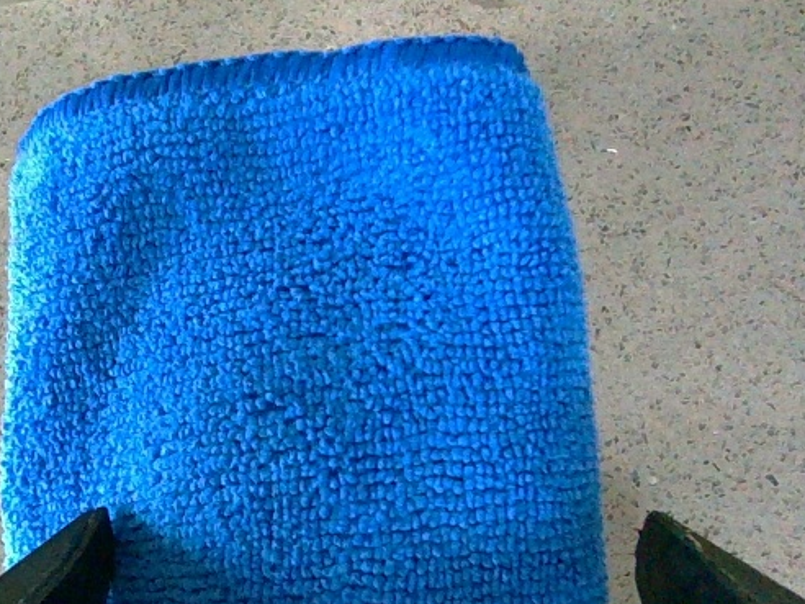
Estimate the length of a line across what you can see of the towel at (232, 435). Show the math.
Actual span ≈ 9.1 cm
Edge pixels: (1, 456), (590, 403)
Span in pixels = √((590 - 1)² + (456 - 403)²) = 591 px
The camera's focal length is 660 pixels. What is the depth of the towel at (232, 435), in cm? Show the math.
Depth = focal length × actual span / span in pixels = 660 × 9.1 / 591 = 10.2 cm
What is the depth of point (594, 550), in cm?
9.1
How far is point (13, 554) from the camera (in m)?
0.10
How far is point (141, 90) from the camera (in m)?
0.10
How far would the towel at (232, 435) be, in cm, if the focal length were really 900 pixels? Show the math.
Depth = focal length × actual span / span in pixels = 900 × 9.1 / 591 = 13.9 cm
